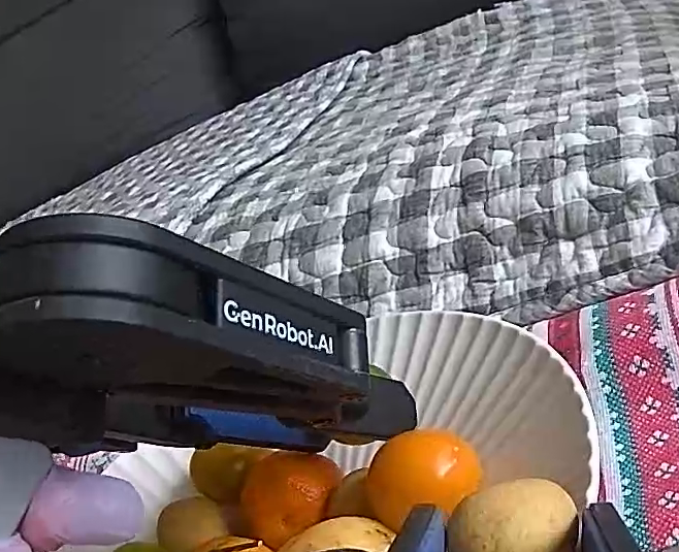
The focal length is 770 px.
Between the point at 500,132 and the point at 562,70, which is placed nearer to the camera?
the point at 500,132

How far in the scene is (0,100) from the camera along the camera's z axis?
1044 mm

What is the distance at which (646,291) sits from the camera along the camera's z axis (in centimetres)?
26.8

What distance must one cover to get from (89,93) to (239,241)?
667 millimetres

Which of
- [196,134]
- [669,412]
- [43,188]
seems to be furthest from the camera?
[43,188]

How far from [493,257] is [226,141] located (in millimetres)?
445

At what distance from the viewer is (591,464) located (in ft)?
0.570

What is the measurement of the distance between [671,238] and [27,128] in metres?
0.967

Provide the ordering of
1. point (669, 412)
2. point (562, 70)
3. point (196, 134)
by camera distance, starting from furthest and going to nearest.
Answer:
point (196, 134) > point (562, 70) > point (669, 412)

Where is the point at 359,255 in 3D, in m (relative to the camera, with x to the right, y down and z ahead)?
(0.009, -0.010, 0.362)

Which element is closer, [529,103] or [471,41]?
[529,103]

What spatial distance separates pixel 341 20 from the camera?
0.814m

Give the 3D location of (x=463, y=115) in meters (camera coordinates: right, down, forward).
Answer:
(0.067, -0.090, 0.418)

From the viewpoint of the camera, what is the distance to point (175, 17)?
0.929 m

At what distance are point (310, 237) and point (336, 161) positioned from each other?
0.269ft

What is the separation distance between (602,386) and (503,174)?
4.85 inches

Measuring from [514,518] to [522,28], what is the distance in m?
0.584

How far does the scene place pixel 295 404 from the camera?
187 millimetres

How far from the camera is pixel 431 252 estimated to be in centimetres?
34.0

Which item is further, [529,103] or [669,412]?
[529,103]

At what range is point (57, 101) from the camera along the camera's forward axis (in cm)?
99.8

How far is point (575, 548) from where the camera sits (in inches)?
4.98

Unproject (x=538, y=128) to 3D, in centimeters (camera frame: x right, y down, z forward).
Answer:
(9.3, -7.2, 35.8)
